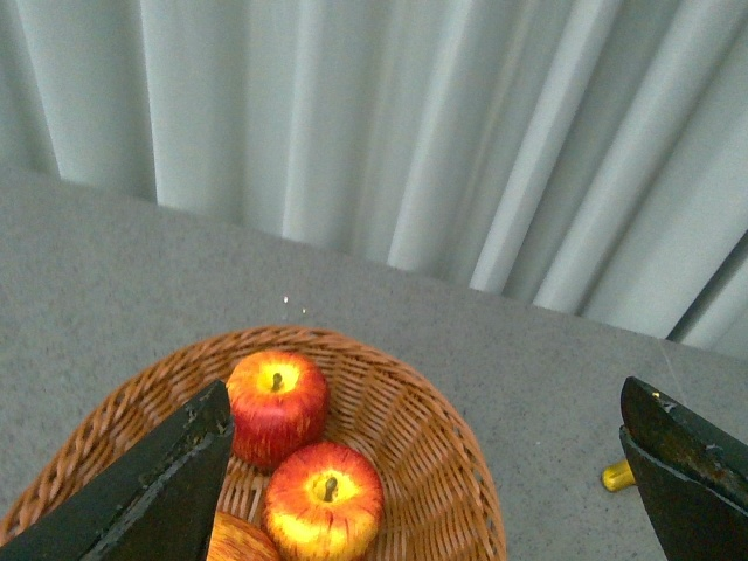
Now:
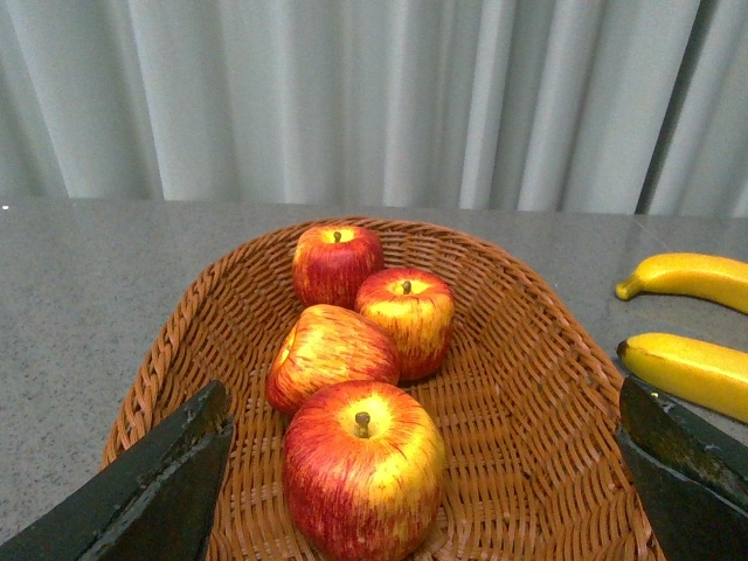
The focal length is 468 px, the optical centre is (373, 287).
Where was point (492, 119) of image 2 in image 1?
[528, 206]
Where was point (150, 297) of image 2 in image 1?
[83, 357]
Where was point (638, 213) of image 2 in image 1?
[670, 340]
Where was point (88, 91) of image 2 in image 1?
[92, 73]
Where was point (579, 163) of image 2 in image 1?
[618, 267]
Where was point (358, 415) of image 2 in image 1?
out of view
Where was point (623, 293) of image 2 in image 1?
[610, 484]
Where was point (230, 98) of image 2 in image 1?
[245, 111]
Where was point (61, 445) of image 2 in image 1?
out of view
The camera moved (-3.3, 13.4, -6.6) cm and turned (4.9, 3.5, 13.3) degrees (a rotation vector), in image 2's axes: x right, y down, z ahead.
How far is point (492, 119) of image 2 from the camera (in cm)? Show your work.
Match in image 1: (528, 206)
Lens distortion: small
Corrected for the turn = (528, 206) rotated by (-4.9, -3.5, -13.3) degrees = (478, 218)
Disparity in y = 218 − 119 = 99 px
Pixels from centre = 218 − 287 = -69 px
Depth = (focal length × move down − pixels from centre × move ahead) ÷ disparity = (468 × 13.4 − (-69) × (-6.6)) ÷ 99 = (6271.2 − 455.4) ÷ 99 = 5815.8 ÷ 99 = 58.7 cm
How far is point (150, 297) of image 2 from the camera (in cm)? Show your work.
Match in image 1: (83, 357)
Lens distortion: small
Corrected for the turn = (83, 357) rotated by (-4.9, -3.5, -13.3) degrees = (65, 475)
Disparity in y = 475 − 297 = 178 px
Pixels from centre = 475 − 287 = 188 px
Depth = (focal length × move down − pixels from centre × move ahead) ÷ disparity = (468 × 13.4 − 188 × (-6.6)) ÷ 178 = (6271.2 − (-1240.8)) ÷ 178 = 7512 ÷ 178 = 42.2 cm
